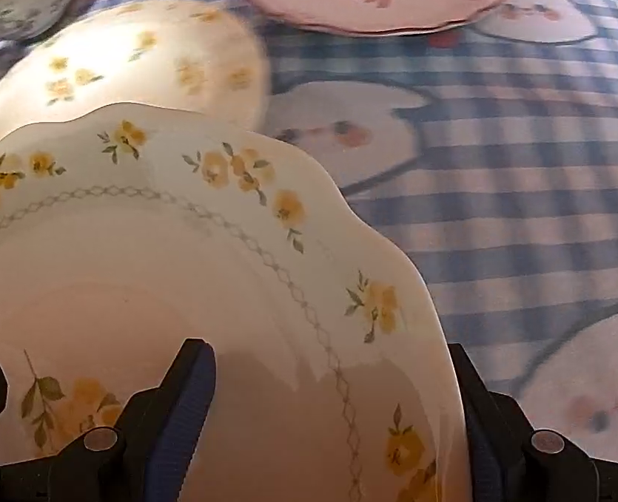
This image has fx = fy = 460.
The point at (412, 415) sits 9.2 centimetres from the camera.
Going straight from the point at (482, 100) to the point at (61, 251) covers 21.5 centimetres.
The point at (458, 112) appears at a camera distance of 22.4 centimetres.
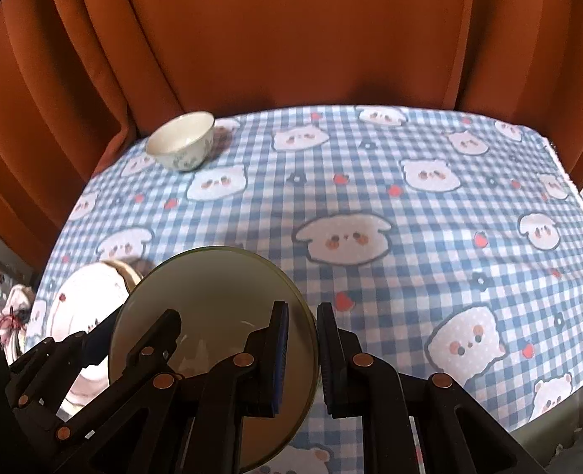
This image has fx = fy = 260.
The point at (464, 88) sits 41.3 centimetres from the camera.
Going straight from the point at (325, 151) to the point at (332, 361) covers 37.6 centimetres.
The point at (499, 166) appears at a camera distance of 35.8 centimetres.
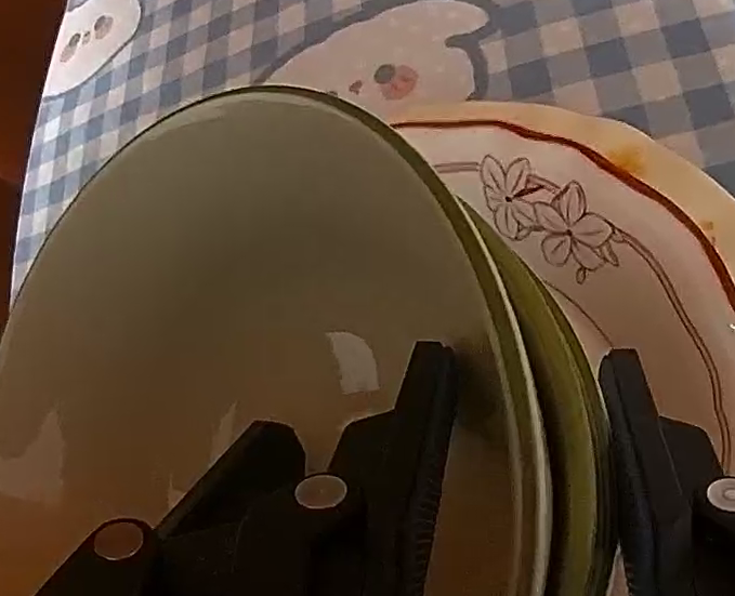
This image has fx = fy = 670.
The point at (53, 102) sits 37.1 centimetres from the camera.
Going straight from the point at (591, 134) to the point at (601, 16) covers 8.3 centimetres.
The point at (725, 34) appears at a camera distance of 19.3 centimetres.
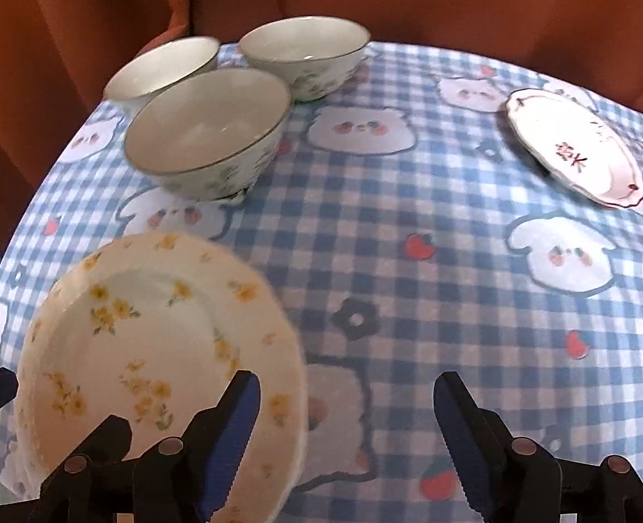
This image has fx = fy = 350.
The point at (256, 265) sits 23.9 centimetres from the camera.
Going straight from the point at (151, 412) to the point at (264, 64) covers 27.6 centimetres.
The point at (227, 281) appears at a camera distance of 18.5 centimetres.
